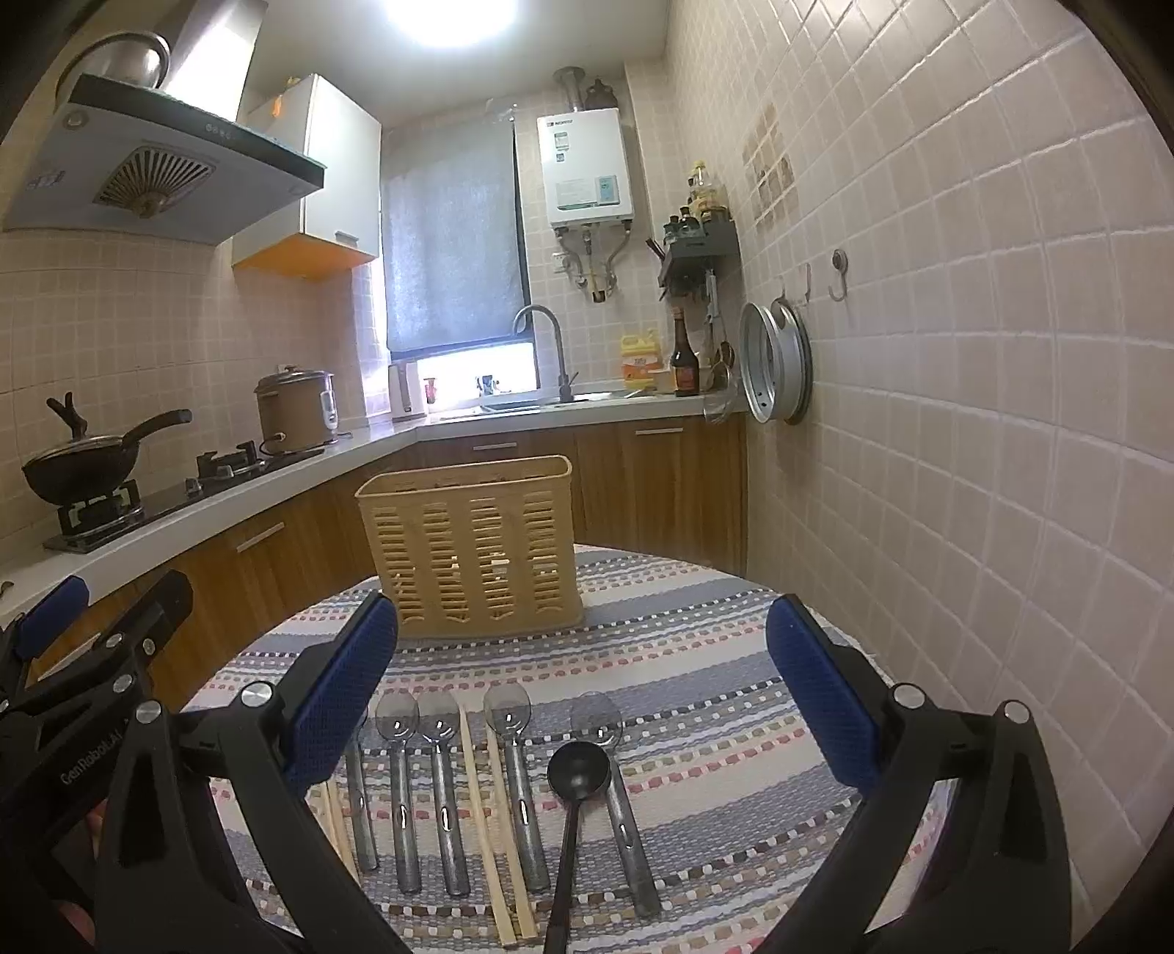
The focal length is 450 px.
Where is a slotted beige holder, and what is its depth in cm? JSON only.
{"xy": [470, 544], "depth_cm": 36.5}
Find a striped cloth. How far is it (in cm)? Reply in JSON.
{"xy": [739, 806], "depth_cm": 19.6}
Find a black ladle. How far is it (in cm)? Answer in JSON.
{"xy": [580, 766], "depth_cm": 22.8}
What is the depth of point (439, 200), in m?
1.702
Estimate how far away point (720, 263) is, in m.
1.156
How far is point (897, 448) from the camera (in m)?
0.489
